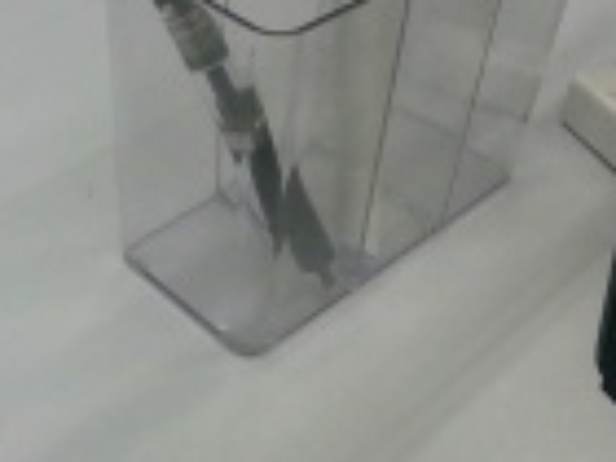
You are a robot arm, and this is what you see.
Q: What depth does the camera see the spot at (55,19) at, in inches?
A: 15.2
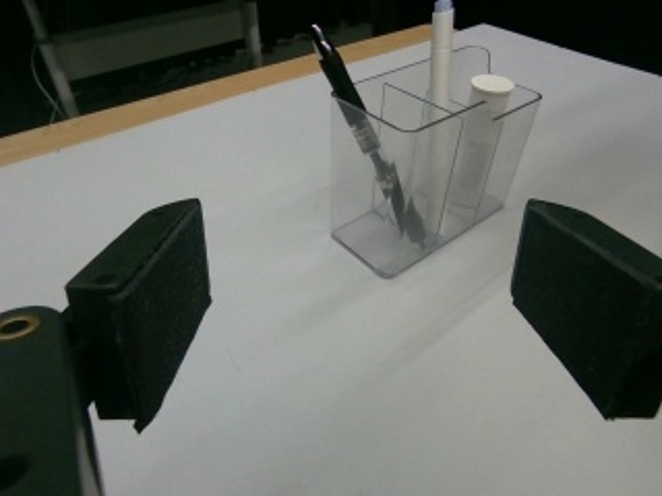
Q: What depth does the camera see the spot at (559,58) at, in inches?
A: 22.4
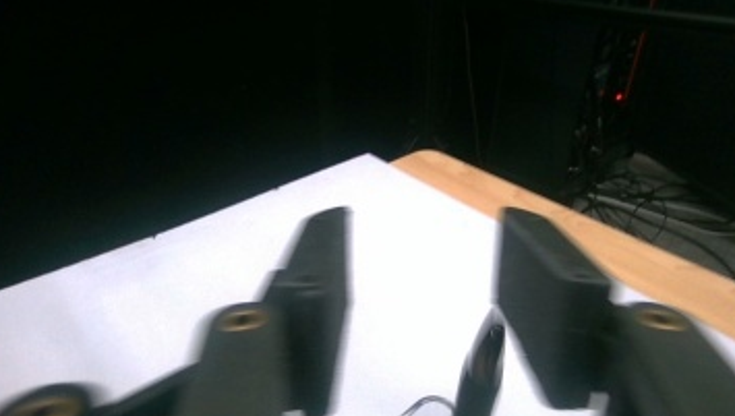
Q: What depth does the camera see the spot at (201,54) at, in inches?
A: 28.3
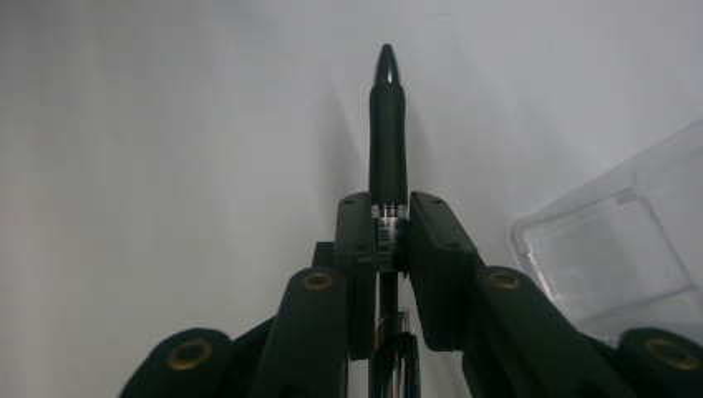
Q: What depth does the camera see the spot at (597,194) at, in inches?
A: 5.7
